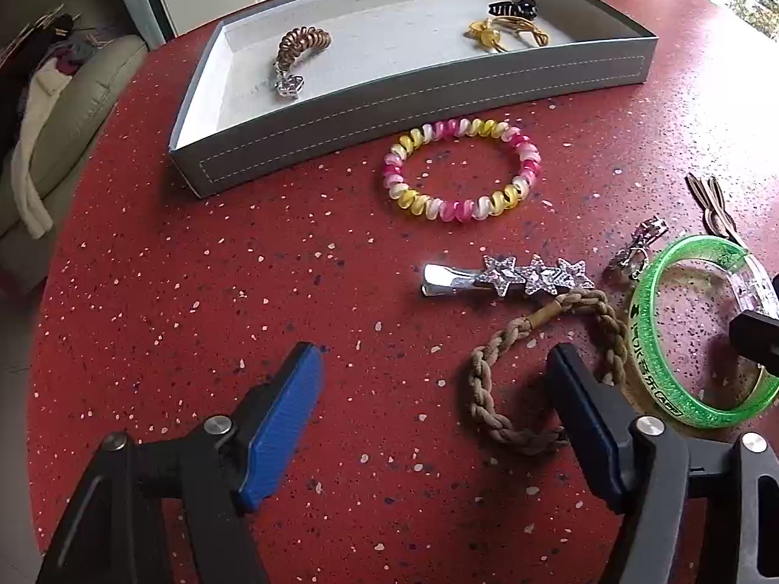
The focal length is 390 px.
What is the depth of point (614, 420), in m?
0.075
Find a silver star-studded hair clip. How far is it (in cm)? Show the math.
Position in the image: (500, 272)
Endpoints: (423, 277), (586, 274)
Span in the image = sqrt((586 - 423)^2 + (277 - 274)^2) = 163 px
True span ≈ 6.1 cm
Depth = focal length * true span / span in the image = 390 * 6.1 / 163 = 14.6 cm
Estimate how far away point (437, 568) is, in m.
0.087
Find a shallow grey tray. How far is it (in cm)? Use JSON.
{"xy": [347, 106], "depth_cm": 17.1}
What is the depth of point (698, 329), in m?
0.123
